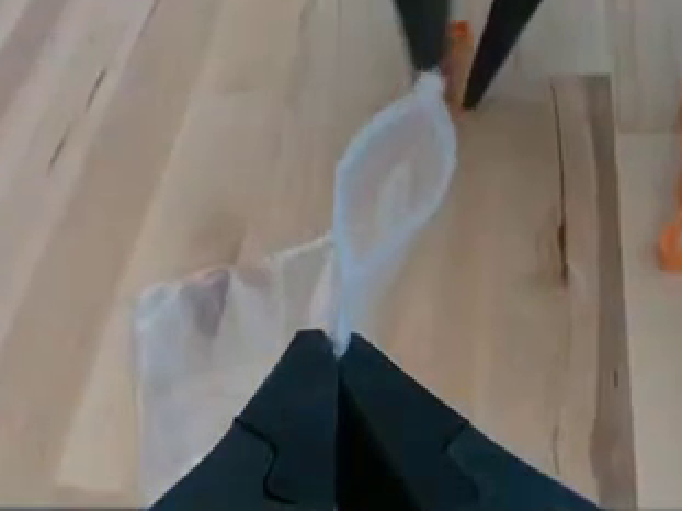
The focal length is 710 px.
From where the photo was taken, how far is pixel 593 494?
19.8 cm

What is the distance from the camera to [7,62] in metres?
0.37

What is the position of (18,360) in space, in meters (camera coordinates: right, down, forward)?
(-0.121, 0.040, 0.257)

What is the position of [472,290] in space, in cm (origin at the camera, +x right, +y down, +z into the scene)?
(4.2, 1.1, 24.0)

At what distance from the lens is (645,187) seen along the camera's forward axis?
0.25 metres

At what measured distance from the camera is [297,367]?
9.0 cm

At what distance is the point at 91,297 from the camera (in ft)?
0.88

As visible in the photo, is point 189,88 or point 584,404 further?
point 189,88

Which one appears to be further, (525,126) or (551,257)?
(525,126)

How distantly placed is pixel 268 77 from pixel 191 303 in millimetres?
118

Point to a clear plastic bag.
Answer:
(391,194)

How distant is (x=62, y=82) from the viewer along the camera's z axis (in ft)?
1.15

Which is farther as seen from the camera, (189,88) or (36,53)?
(36,53)

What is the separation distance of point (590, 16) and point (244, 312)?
0.617ft

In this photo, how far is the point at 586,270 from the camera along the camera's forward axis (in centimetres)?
23.7

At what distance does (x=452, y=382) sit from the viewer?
8.76 inches

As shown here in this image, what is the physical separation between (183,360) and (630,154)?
17.2cm

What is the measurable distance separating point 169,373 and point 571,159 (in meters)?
0.16
